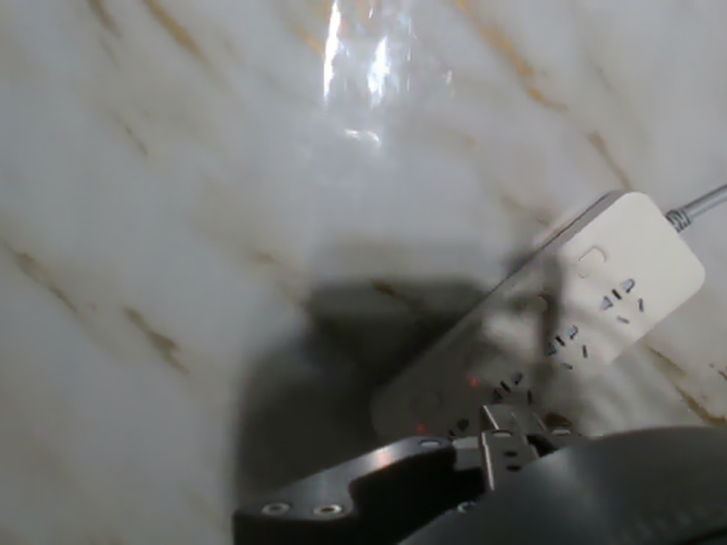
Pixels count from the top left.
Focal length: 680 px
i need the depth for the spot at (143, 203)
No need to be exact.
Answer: ~41 centimeters.
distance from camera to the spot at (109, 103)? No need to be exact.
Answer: ~40 centimeters.
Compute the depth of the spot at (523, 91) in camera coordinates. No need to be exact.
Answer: ~40 centimeters.
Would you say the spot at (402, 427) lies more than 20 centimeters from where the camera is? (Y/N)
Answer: Y.
